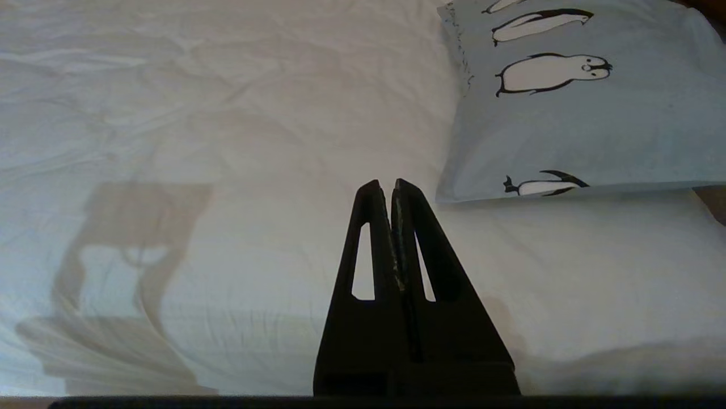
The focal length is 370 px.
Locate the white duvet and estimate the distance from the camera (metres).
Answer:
(226, 141), 0.515 metres

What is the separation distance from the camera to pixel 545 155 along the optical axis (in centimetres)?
38.8

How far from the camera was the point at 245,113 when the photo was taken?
0.562 meters

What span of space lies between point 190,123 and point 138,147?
7.9 centimetres

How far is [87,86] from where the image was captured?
1.994 ft

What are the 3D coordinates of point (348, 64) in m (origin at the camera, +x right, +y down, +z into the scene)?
(-0.030, -0.262, 0.675)

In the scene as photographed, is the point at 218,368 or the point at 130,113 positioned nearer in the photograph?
the point at 218,368

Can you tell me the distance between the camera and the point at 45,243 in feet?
1.306

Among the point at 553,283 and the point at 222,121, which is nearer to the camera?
the point at 553,283

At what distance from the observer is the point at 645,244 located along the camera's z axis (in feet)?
1.320

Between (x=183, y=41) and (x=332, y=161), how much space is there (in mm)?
489

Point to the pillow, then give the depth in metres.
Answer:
(568,113), 0.382 metres

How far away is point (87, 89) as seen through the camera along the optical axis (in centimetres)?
59.9

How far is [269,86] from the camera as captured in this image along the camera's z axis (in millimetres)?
616

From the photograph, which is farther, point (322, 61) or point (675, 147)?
point (322, 61)

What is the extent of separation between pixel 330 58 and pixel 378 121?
22.2cm

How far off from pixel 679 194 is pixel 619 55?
0.190 meters

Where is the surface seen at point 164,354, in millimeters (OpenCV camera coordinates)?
(-219, 161, 398)

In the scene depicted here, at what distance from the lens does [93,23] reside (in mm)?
780
